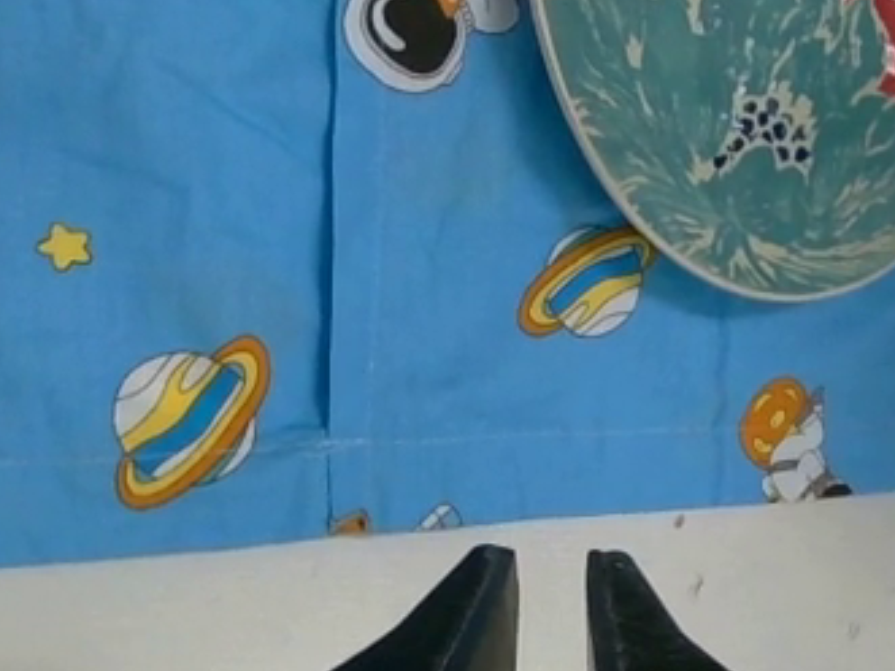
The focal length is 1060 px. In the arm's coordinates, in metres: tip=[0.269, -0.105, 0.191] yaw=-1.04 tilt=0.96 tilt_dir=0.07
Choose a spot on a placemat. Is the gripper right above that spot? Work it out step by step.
Placemat: at (190, 274)
Going straight down, the gripper lands at: (232, 479)
Error right in the image ≈ -0.010 m
Error up in the image ≈ 0.058 m
Image right, in the arm's axes = (cos(yaw), sin(yaw)) = (cos(-1.04), sin(-1.04)) = (0.506, -0.862)
Image up, in the arm's axes = (-sin(yaw), cos(yaw)) = (0.862, 0.506)
Move = error right · image right + error up · image up = -0.010 · (0.506, -0.862) + 0.058 · (0.862, 0.506) = (0.045, 0.038) m
Goal = tip + move = (0.269, -0.105) + (0.045, 0.038) = (0.314, -0.067) m
Length of the move = √(0.045² + 0.038²) = 0.059 m
Lined up (within 0.02 m)? 0.059 ≥ 0.02, so no
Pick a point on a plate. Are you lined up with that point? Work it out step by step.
Plate: at (761, 4)
Going straight down, the gripper lands at: (232, 479)
Error right in the image ≈ 0.188 m
Error up in the image ≈ 0.162 m
Image right, in the arm's axes = (cos(yaw), sin(yaw)) = (cos(-1.04), sin(-1.04)) = (0.506, -0.862)
Image up, in the arm's axes = (-sin(yaw), cos(yaw)) = (0.862, 0.506)
Move = error right · image right + error up · image up = 0.188 · (0.506, -0.862) + 0.162 · (0.862, 0.506) = (0.235, -0.080) m
Goal = tip + move = (0.269, -0.105) + (0.235, -0.080) = (0.504, -0.185) m
Length of the move = √(0.235² + (-0.080)²) = 0.248 m
Lined up (within 0.02 m)? 0.248 ≥ 0.02, so no
